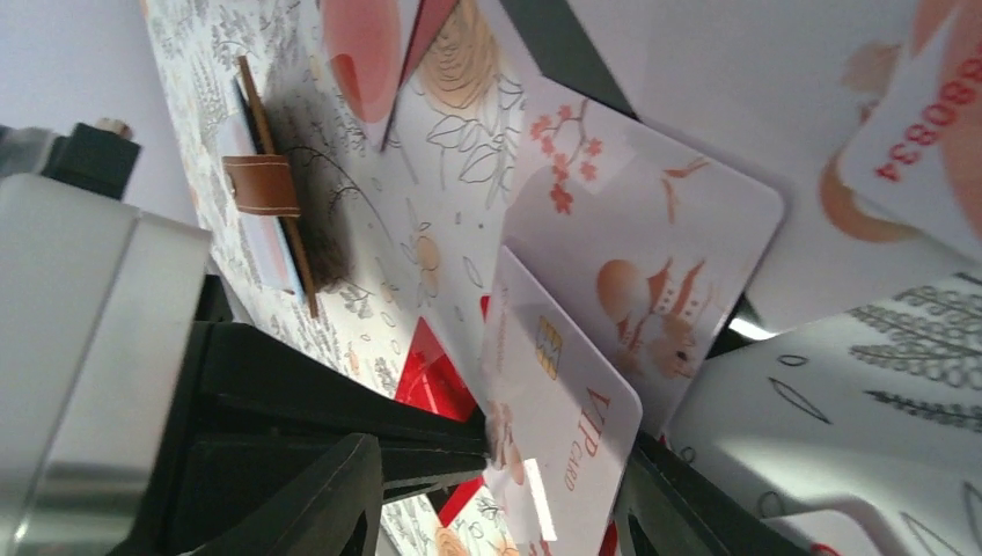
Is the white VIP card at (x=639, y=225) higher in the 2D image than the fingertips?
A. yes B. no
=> A
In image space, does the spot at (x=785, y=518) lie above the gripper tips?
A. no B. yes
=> A
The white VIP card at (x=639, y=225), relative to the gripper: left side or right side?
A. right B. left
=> A
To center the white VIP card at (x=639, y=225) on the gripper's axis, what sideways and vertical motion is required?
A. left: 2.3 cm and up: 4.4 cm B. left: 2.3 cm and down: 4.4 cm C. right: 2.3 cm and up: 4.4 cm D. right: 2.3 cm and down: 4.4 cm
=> C
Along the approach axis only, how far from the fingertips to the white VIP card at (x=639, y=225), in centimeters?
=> 1.0 cm
